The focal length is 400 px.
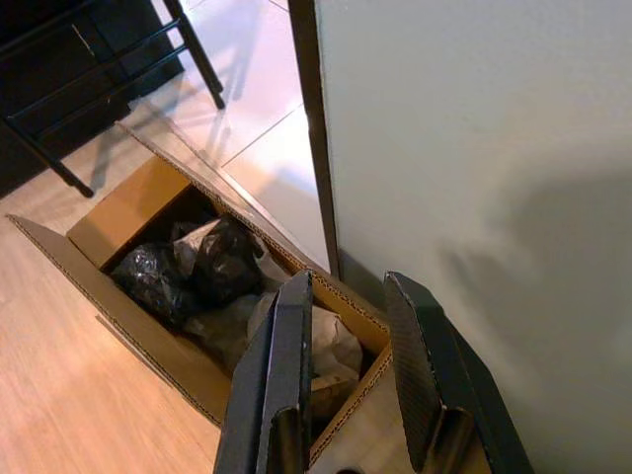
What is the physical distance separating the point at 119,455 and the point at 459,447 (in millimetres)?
847

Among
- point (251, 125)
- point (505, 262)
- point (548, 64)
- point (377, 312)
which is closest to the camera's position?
point (548, 64)

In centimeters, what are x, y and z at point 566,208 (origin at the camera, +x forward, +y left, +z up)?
(19.3, -11.9, 1.2)

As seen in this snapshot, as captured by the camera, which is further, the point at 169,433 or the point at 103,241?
the point at 169,433

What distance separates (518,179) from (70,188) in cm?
105.0

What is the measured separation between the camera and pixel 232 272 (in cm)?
54.0

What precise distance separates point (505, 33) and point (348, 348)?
0.534 meters

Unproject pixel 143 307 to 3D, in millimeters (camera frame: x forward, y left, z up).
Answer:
(511, 220, -95)

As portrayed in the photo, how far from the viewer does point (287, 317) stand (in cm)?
8.5

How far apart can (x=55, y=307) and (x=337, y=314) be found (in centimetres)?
64.8

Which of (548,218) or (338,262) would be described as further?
(338,262)

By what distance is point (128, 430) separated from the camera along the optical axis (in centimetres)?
74.8

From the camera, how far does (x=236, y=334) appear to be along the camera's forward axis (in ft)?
1.942

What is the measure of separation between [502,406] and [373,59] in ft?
0.648

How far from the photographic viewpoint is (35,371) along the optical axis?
0.812 m

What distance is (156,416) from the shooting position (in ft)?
2.470

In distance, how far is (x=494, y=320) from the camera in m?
0.330

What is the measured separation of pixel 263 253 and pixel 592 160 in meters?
0.433

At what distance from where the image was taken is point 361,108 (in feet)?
0.864

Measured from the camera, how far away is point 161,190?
0.553 meters

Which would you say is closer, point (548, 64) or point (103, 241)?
point (548, 64)

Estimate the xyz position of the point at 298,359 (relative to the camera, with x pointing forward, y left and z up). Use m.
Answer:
(0.075, 0.003, -0.024)

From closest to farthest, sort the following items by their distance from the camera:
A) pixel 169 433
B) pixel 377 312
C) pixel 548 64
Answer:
pixel 548 64
pixel 377 312
pixel 169 433
